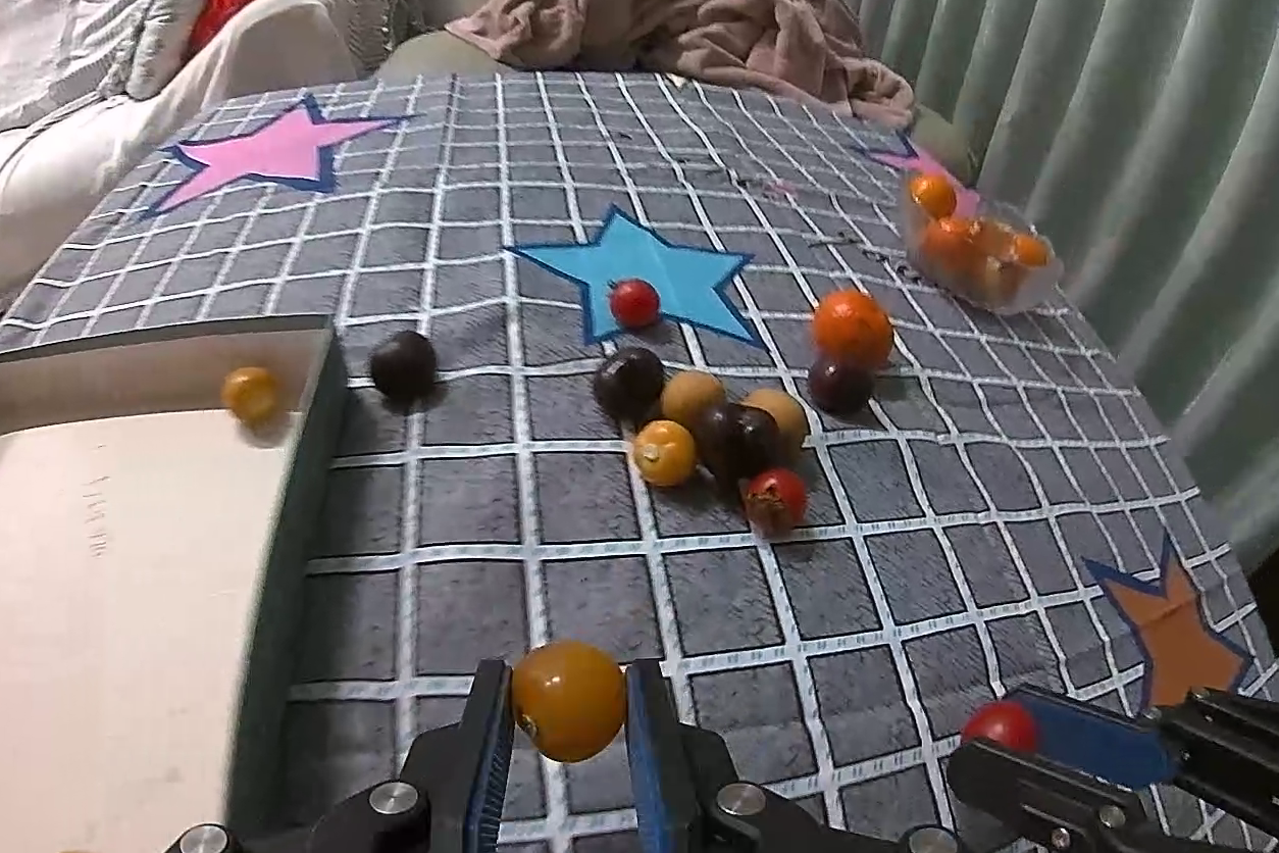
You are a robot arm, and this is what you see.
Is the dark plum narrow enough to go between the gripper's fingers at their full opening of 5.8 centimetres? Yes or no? yes
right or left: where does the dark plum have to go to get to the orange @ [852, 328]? right
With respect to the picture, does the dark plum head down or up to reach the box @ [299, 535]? down
